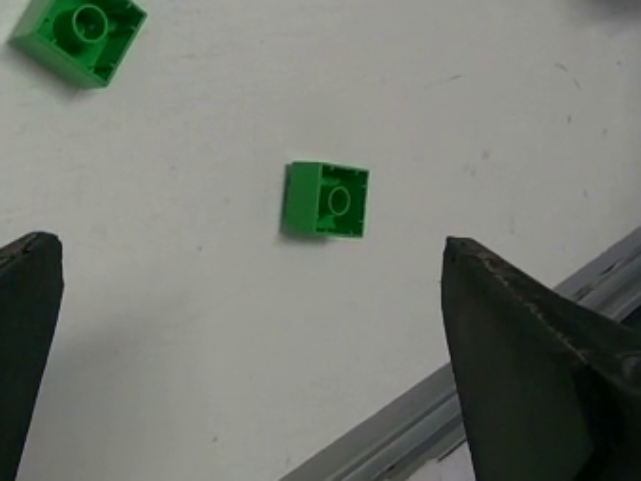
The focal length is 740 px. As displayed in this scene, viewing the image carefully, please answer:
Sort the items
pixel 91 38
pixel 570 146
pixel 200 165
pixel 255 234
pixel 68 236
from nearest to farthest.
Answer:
pixel 91 38, pixel 68 236, pixel 200 165, pixel 255 234, pixel 570 146

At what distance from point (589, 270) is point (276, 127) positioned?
31.2 cm

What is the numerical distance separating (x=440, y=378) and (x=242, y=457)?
141 mm

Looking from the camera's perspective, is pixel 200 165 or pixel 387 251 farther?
pixel 387 251

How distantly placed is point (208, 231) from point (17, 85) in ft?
0.324

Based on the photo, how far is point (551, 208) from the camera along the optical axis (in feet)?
1.639

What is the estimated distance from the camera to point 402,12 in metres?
0.382

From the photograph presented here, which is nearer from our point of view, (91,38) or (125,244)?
(91,38)

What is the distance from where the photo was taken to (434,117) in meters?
0.407

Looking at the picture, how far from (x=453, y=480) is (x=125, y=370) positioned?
227 millimetres

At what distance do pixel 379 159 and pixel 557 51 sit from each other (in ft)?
0.616

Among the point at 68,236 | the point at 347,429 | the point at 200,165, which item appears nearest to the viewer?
the point at 68,236

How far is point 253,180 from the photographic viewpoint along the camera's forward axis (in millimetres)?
324

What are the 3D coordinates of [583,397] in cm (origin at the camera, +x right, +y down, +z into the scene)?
(2.8, 1.7, 8.4)

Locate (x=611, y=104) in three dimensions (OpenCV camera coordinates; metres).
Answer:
(0.214, -0.100, 0.549)

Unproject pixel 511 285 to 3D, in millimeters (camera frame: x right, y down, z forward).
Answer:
(29, 7, 115)

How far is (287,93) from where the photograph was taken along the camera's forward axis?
13.09 inches

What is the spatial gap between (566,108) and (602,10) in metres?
0.088

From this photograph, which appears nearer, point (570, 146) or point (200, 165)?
point (200, 165)

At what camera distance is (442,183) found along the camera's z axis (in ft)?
1.368

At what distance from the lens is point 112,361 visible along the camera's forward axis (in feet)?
0.937

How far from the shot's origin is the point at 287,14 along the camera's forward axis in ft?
1.076

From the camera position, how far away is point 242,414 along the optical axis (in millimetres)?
333
